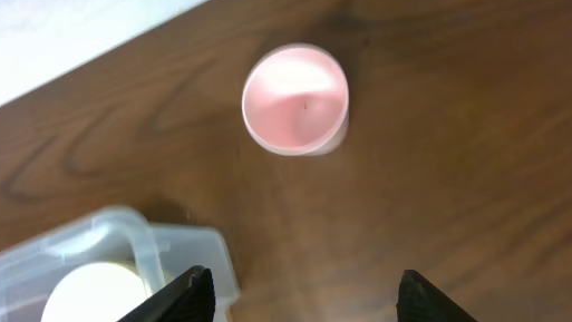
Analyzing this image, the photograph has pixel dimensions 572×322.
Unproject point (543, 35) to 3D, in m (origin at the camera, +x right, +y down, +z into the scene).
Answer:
(0.209, -0.102, 0.283)

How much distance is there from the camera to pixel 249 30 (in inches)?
14.22

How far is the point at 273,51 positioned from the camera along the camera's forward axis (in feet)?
1.153

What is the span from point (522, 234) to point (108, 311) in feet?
1.087

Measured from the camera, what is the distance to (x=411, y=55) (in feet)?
1.025

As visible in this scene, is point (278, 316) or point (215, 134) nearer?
point (278, 316)

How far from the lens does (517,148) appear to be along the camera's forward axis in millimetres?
280

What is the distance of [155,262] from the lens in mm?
214

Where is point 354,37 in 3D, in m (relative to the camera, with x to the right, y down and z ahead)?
(0.062, -0.113, 0.329)

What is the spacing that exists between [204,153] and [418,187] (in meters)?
0.204

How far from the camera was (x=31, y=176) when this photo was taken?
1.395 ft

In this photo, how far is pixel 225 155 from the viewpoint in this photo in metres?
0.355

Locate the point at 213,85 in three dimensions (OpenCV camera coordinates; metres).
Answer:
(-0.072, -0.076, 0.367)

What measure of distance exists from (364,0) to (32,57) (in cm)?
33.0

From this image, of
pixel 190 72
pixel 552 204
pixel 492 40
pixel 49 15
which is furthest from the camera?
pixel 190 72

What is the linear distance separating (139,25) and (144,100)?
3.05 inches

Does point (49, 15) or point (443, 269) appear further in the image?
point (49, 15)

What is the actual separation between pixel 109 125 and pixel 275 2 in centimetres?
22.0

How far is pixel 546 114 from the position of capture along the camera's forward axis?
27.7 centimetres

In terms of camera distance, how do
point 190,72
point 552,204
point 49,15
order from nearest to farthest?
1. point 552,204
2. point 49,15
3. point 190,72

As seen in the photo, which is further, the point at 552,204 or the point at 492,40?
the point at 492,40

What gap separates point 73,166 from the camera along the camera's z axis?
0.409 meters

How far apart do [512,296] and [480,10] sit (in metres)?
0.236
